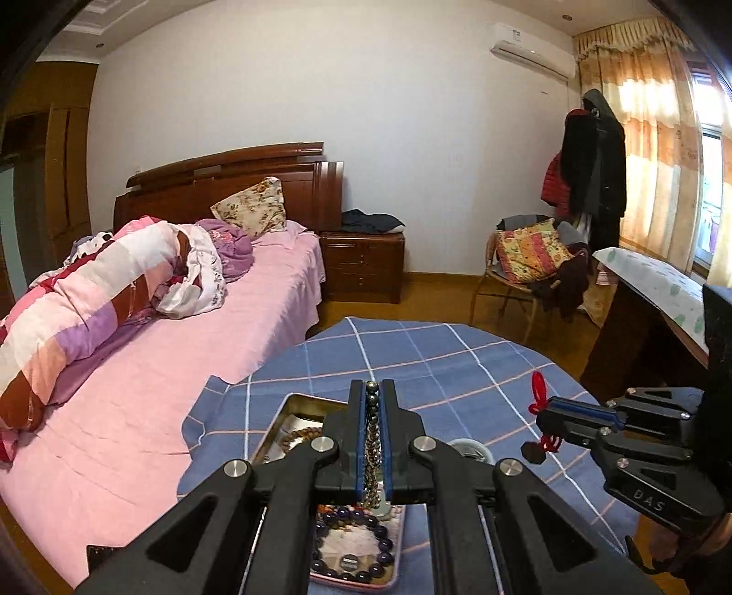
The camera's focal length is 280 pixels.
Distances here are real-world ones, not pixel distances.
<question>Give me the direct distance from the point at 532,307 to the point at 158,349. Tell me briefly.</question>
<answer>Close to 1.55 metres.</answer>
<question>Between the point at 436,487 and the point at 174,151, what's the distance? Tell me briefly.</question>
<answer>Estimated: 2.59 metres.</answer>
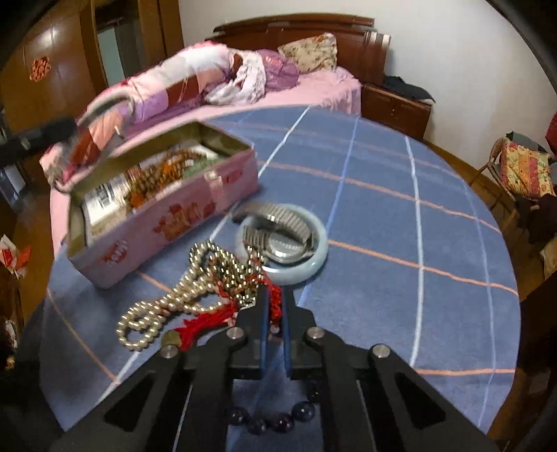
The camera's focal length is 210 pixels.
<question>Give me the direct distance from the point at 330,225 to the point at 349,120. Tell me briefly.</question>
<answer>Close to 0.25 metres.</answer>
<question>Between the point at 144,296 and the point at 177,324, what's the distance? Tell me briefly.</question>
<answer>Estimated: 0.04 metres.</answer>
